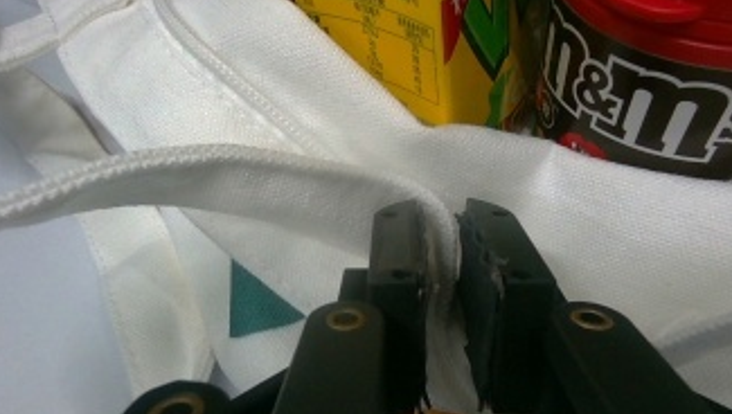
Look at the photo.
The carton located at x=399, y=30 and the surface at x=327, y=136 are 0.027 m apart.
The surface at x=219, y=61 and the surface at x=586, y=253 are 0.090 m apart.
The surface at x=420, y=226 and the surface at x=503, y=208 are 0.017 m apart.
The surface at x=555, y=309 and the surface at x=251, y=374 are 0.063 m apart.
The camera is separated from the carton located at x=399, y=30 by 0.105 m.
